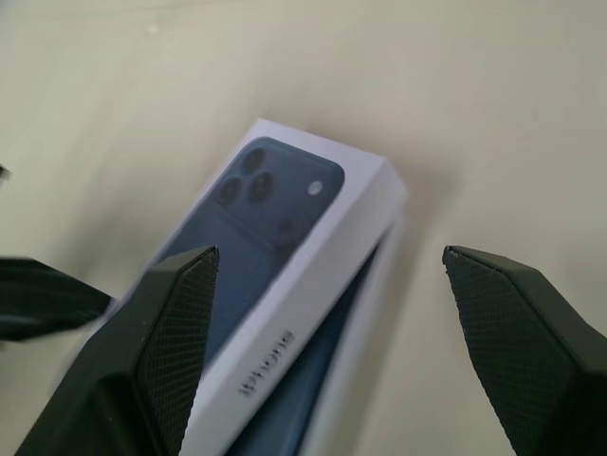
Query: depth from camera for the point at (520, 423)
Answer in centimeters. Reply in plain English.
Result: The estimated depth of the point at (520, 423) from the camera is 6.9 cm.
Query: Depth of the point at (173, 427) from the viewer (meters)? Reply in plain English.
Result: Looking through the camera, the point at (173, 427) is about 0.066 m away.
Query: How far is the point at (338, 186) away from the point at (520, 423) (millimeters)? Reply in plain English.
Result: The direct distance between the point at (338, 186) and the point at (520, 423) works out to 99 mm.
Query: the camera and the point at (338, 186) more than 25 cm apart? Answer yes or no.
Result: No
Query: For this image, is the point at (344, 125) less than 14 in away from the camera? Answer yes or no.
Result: Yes
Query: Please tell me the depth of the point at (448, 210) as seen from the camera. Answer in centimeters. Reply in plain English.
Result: In camera coordinates, the point at (448, 210) has a depth of 15.4 cm.
